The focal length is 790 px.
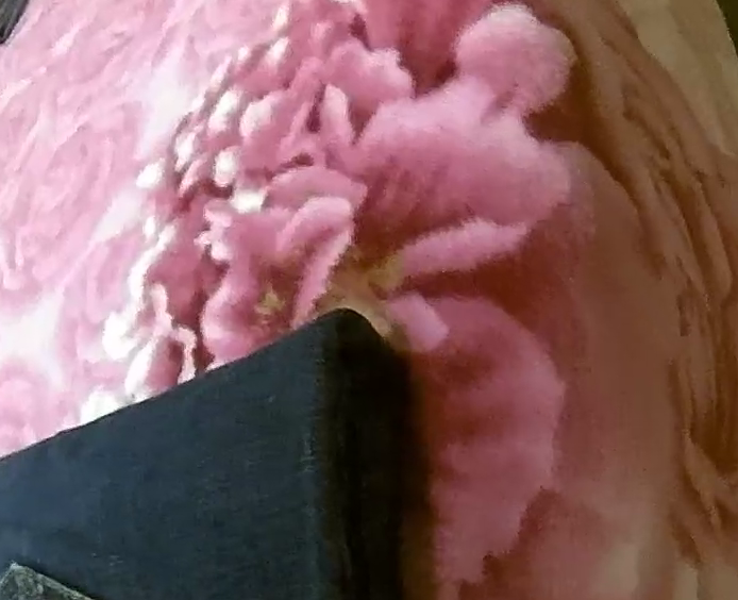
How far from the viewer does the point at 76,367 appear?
293 millimetres

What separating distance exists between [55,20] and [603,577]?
0.511 m

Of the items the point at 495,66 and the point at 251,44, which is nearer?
the point at 495,66

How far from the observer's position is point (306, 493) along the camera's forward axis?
0.152 meters

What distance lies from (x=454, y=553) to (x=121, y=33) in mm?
341

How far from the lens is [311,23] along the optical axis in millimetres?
265

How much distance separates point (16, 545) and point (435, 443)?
132mm

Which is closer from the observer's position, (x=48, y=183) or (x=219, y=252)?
(x=219, y=252)

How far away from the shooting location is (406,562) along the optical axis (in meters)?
0.158

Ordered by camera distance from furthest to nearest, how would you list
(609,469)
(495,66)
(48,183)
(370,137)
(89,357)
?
(48,183)
(89,357)
(370,137)
(495,66)
(609,469)

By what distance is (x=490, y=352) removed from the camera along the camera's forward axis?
0.165 metres

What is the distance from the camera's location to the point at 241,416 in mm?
175

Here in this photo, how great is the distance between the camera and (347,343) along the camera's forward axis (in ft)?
0.563

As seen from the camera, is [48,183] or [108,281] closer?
[108,281]

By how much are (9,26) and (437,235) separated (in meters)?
0.560

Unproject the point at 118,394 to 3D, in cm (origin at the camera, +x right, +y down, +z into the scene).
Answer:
(-8.7, 3.1, 26.5)

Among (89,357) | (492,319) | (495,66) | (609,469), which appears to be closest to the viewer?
(609,469)

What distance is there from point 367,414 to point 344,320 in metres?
0.022

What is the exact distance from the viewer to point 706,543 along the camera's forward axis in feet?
0.534

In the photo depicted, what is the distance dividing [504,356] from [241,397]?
0.060 m

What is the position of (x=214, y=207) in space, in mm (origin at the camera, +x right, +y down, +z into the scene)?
(-51, -32, 262)

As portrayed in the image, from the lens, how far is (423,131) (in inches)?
8.13

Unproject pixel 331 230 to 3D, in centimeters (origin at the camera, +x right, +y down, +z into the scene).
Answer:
(-1.0, -1.9, 21.7)
